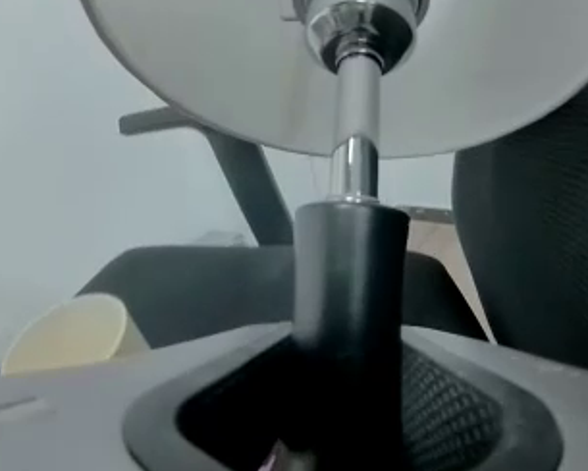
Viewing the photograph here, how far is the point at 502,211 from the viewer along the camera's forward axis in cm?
17.3

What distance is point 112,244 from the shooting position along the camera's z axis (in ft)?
2.760

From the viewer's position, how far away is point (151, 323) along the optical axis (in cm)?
27.4

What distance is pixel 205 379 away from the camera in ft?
0.251

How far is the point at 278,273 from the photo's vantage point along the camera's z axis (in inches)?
11.54

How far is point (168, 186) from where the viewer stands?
899mm

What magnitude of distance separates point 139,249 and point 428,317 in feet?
1.238

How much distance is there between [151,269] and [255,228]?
0.138m

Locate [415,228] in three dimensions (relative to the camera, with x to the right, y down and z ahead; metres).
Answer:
(0.523, -0.019, 1.193)

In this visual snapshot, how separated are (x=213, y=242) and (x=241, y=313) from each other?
23.82 inches

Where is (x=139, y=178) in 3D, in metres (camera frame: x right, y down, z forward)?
(-0.475, -0.159, 0.850)

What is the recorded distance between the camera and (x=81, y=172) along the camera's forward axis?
0.758 meters

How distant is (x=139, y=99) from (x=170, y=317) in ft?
2.607

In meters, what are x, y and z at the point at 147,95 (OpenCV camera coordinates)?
(-0.467, -0.410, 0.807)

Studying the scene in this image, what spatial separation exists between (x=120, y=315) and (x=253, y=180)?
214 millimetres

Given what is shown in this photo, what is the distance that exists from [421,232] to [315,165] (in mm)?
529

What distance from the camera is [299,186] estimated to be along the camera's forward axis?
107.7 centimetres

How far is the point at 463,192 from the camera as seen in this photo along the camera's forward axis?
22.1 centimetres
